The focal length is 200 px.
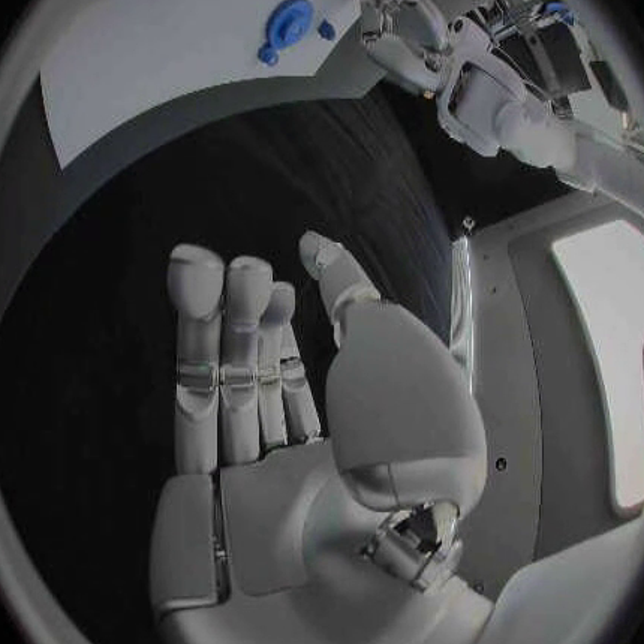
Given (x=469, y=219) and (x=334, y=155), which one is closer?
(x=334, y=155)

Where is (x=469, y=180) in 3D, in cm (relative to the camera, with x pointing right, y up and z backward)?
(161.1, 124.6, -165.6)

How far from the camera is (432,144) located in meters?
1.553

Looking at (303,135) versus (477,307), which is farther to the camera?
(477,307)

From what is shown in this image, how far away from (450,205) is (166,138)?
2722 millimetres

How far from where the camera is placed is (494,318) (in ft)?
4.720

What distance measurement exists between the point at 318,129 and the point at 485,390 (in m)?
1.784

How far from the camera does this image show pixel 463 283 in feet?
6.274

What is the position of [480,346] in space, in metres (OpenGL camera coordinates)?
(1.394, -0.172, -1.458)

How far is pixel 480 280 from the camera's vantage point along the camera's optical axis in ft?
5.772

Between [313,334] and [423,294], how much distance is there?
1.060 m

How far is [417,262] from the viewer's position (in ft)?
4.329

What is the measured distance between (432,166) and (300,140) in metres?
1.833

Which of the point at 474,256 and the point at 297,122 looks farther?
the point at 474,256

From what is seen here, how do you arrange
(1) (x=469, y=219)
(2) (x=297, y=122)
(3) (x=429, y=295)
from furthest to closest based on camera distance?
(1) (x=469, y=219) > (3) (x=429, y=295) > (2) (x=297, y=122)

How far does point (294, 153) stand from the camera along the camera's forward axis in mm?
640

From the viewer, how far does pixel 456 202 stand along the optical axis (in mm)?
1954

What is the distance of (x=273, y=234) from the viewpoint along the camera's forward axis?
57.8cm

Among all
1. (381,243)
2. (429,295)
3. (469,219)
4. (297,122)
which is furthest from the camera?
(469,219)

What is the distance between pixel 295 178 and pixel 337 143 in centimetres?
35.5

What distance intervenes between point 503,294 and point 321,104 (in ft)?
6.421

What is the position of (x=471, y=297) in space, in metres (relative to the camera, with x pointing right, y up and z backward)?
(1.558, 0.210, -1.771)

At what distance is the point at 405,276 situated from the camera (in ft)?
3.850
